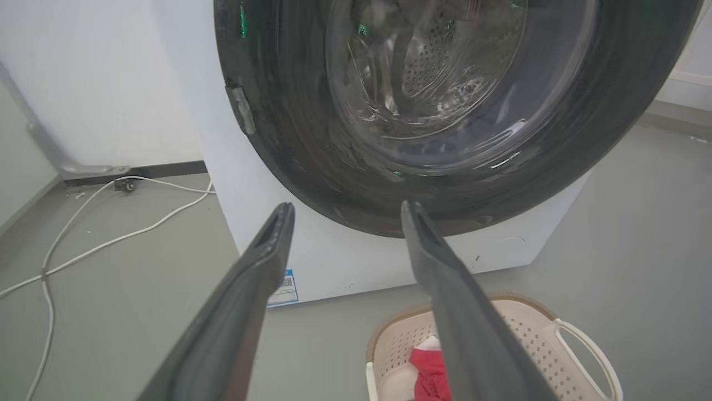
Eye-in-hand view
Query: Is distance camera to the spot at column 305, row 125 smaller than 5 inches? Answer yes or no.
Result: no
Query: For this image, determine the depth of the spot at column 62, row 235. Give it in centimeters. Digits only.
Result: 79
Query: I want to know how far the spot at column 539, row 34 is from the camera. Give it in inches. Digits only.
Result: 13
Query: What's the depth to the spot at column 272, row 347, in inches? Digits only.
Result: 20
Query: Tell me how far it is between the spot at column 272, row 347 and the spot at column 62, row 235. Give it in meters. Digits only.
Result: 0.79
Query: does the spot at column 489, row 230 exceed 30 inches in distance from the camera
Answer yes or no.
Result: no
